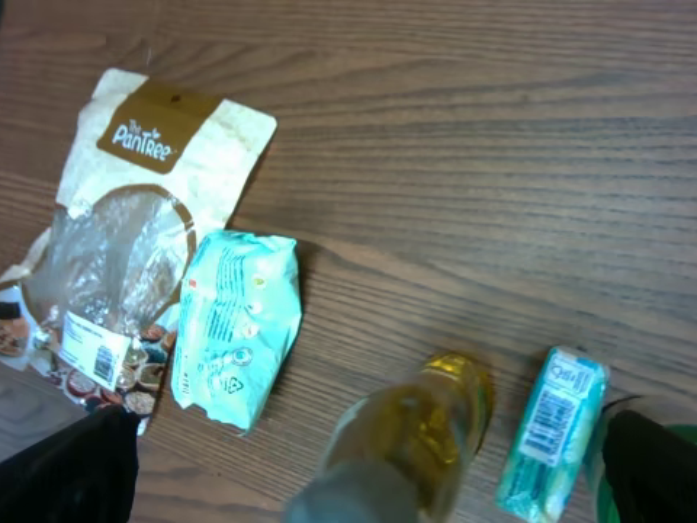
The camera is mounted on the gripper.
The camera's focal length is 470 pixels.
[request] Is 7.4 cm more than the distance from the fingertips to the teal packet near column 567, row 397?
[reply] no
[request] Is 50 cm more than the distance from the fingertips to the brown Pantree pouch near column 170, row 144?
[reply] yes
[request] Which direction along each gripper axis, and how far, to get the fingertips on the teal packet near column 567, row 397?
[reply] right by 7.8 cm, then down by 6.3 cm, then forward by 8.4 cm
